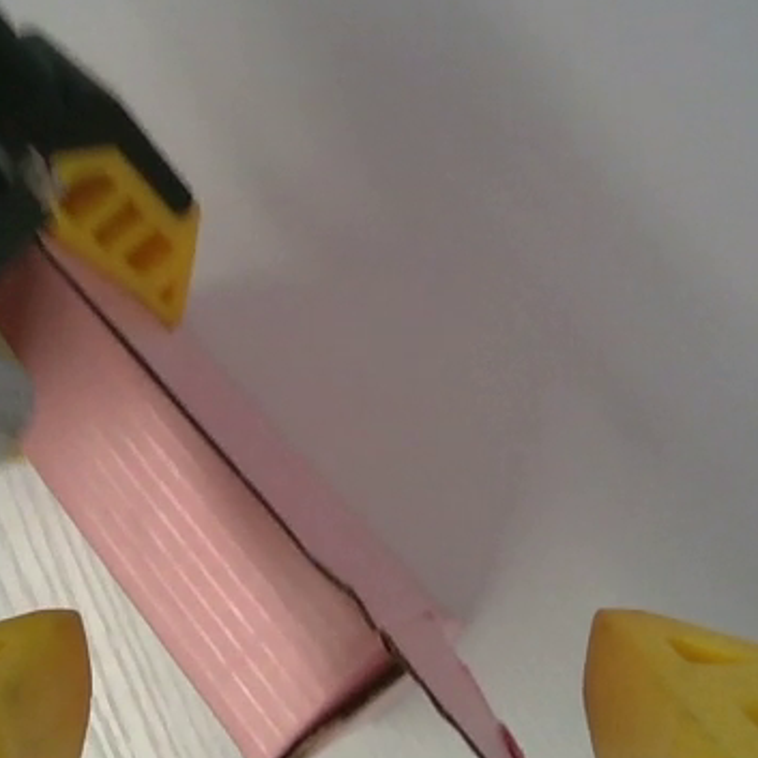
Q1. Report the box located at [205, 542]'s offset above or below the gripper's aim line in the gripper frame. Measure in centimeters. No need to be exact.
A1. down 3

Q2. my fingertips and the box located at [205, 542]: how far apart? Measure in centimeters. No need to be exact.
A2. 6

